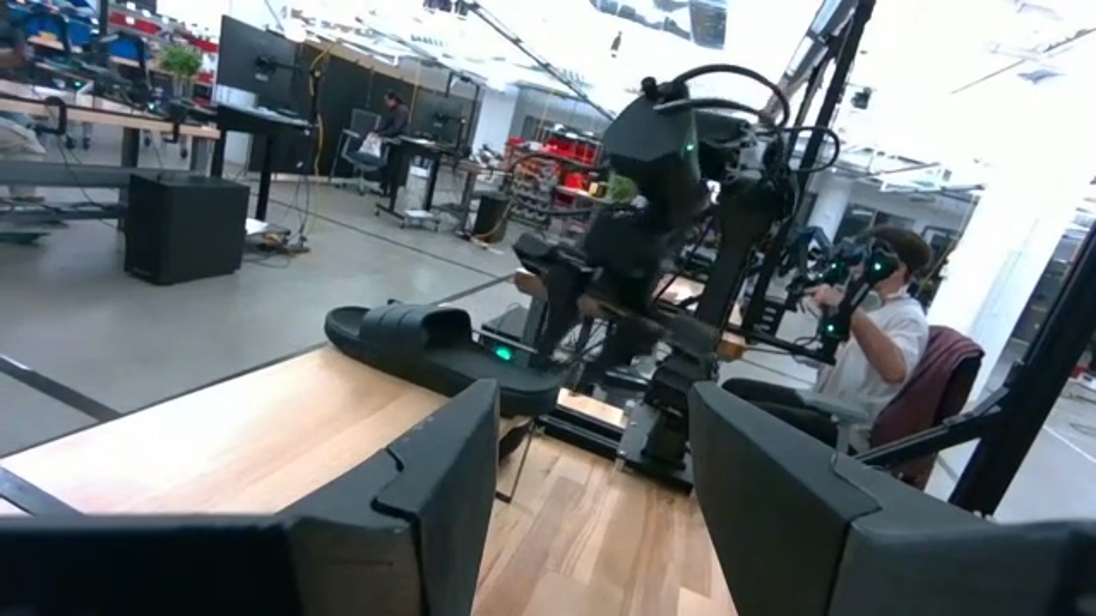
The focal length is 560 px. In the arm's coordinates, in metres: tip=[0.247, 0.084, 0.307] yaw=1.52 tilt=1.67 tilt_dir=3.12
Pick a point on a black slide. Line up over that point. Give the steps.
Black slide: pixel (408, 339)
Where the gripper would land: below the picture
Offset right in the picture ~ -0.113 m
Offset up in the picture ~ 0.382 m
Picture right, in the arm's axes = (cos(yaw), sin(yaw)) = (cos(1.52), sin(1.52)) = (0.051, 0.999)
Picture up, in the arm's axes = (-sin(yaw), cos(yaw)) = (-0.999, 0.051)
Move = offset right * picture right + offset up * picture up = -0.113 * (0.051, 0.999) + 0.382 * (-0.999, 0.051) = (-0.387, -0.093) m
Goal = tip + move = (0.247, 0.084) + (-0.387, -0.093) = (-0.140, -0.009) m
Length of the move = sqrt((-0.387)**2 + (-0.093)**2) = 0.398 m
Lined up already (within 0.02 m)? 0.398 >= 0.02, so no
